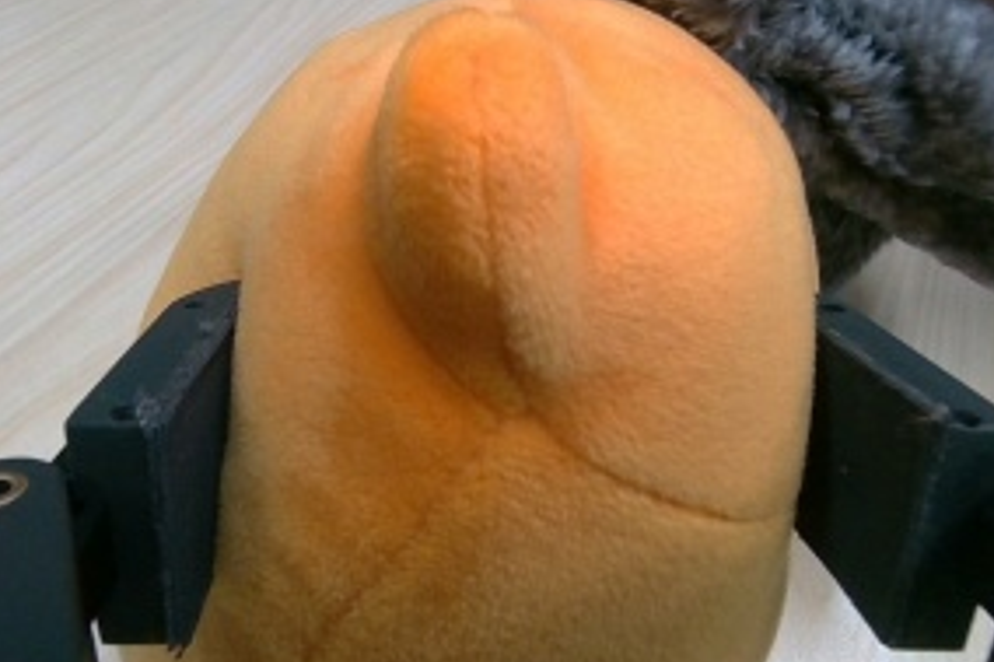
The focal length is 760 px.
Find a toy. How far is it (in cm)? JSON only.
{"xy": [516, 316], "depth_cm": 6.7}
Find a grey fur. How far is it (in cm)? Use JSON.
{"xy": [848, 85], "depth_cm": 13.2}
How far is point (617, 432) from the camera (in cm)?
6.9
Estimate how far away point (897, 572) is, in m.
0.07
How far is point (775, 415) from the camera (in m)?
0.07
